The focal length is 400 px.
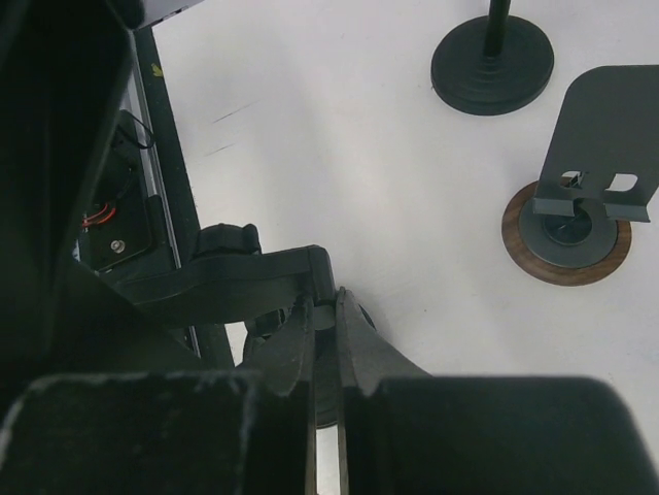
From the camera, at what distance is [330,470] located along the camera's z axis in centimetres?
30.4

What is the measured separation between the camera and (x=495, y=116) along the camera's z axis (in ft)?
1.24

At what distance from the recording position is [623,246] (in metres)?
0.30

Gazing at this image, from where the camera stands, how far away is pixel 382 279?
0.35 metres

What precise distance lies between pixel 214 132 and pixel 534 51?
0.34 metres

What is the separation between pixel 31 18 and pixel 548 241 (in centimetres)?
33.4

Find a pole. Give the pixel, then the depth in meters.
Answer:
(492, 64), 0.376 meters

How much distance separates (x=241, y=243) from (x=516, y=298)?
0.819 feet

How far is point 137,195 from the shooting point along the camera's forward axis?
433mm

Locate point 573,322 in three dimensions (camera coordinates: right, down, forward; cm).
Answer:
(18.3, 5.2, 30.1)

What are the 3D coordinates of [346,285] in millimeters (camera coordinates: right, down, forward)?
(14, 28, 352)

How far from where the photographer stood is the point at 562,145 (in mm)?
243

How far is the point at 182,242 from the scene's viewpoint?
1.348 ft

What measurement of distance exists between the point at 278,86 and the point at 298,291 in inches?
14.70

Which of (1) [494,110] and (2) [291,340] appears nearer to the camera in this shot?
(2) [291,340]

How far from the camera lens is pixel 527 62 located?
1.220ft

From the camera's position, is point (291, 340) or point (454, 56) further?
point (454, 56)

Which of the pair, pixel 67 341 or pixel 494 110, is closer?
pixel 67 341
